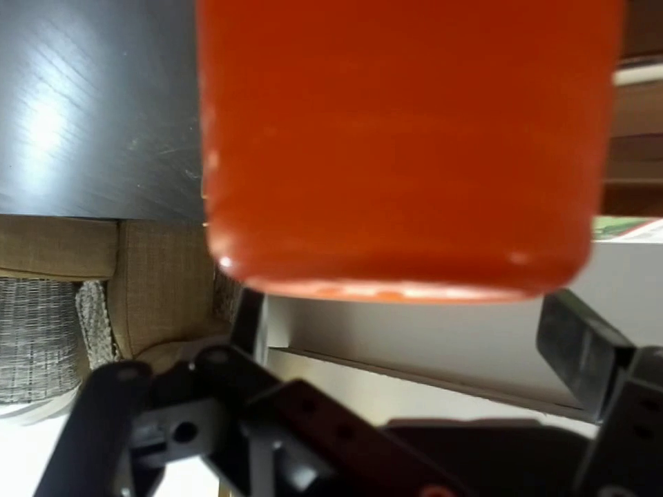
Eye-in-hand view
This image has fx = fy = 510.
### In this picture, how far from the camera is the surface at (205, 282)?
approx. 45.7 inches

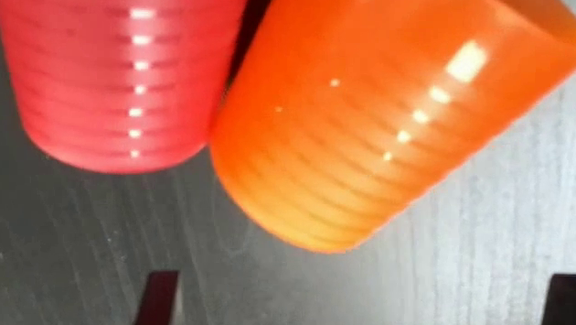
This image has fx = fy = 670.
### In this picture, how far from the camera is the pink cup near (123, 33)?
approx. 6.3 inches

